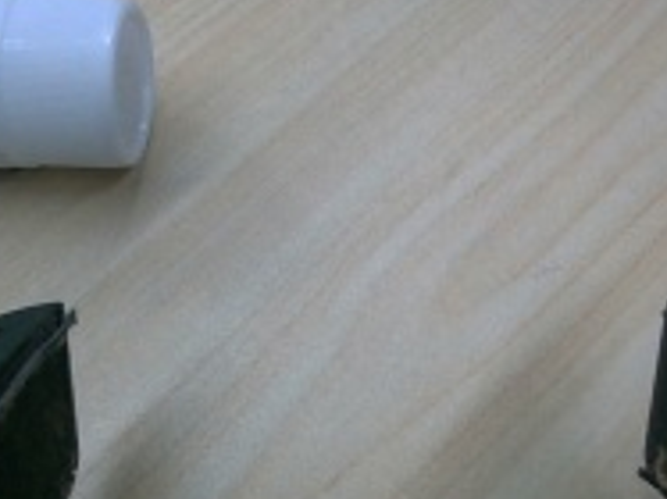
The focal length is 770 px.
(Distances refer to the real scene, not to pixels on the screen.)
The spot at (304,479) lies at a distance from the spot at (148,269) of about 4.3 cm.
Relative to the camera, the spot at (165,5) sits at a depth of 15.1 cm.
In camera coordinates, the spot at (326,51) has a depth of 14.6 cm.
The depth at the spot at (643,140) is 13.8 cm.
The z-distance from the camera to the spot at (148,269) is 12.5 cm.
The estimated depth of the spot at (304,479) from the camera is 11.0 cm.
